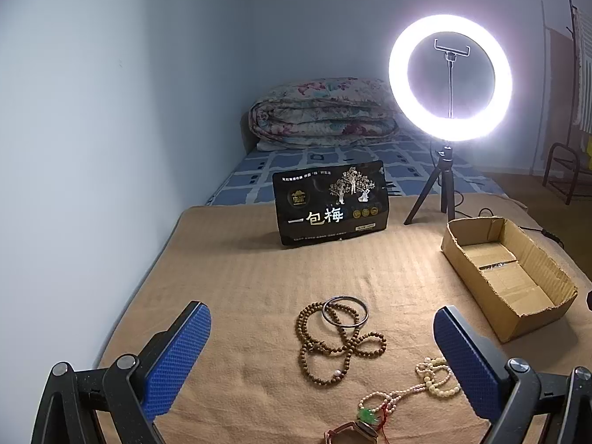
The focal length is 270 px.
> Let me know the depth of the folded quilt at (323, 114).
118.3 cm
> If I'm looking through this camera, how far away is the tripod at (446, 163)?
52.4 cm
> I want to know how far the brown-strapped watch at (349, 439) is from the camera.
23.7 cm
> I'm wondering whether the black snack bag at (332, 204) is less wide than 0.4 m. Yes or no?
Yes
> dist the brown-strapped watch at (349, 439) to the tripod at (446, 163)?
53.1 cm
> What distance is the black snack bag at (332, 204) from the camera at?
55.0 cm
